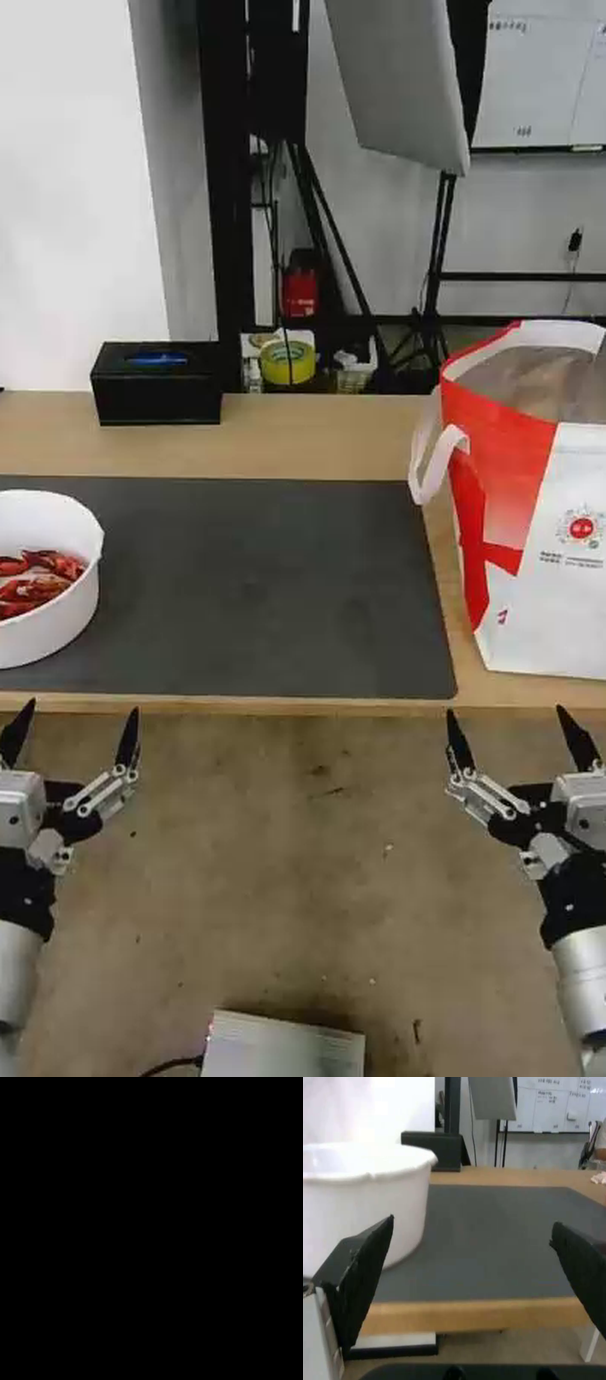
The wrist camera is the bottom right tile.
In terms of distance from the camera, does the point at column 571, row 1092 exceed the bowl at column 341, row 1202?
Yes.
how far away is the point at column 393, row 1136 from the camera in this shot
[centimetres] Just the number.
79.8
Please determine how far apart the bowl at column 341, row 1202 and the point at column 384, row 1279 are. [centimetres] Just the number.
8.5
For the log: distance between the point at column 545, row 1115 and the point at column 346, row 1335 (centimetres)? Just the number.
333.2
